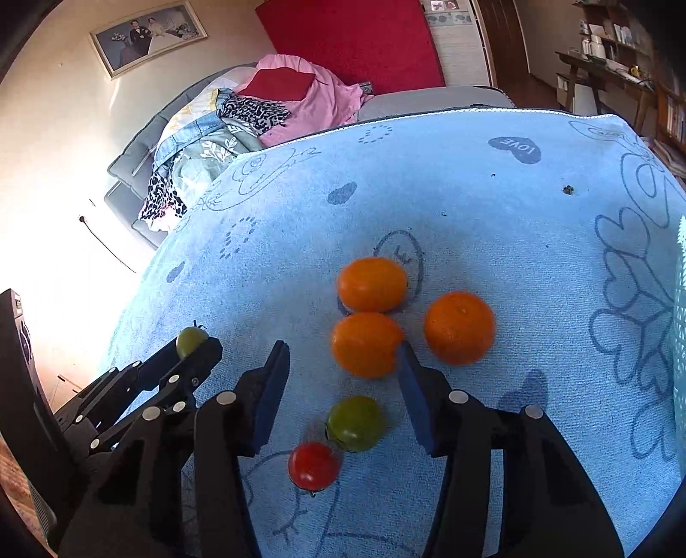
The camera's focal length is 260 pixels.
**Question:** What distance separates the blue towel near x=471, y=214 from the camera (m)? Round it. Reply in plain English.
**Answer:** It's 0.19 meters away.

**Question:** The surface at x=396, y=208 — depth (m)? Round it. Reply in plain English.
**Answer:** Around 0.23 meters.

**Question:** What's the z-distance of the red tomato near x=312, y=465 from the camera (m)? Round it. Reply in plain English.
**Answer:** Somewhere near 0.11 meters.

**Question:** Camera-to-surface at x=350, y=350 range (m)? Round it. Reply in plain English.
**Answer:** Close to 0.13 meters.

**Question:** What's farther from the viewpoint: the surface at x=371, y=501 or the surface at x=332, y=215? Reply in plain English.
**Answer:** Probably the surface at x=332, y=215.

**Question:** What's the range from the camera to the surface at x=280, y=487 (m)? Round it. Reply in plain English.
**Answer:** Somewhere near 0.12 meters.

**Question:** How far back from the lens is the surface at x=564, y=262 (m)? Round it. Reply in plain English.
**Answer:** I'd say 0.14 meters.

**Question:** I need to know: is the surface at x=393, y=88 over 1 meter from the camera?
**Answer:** yes

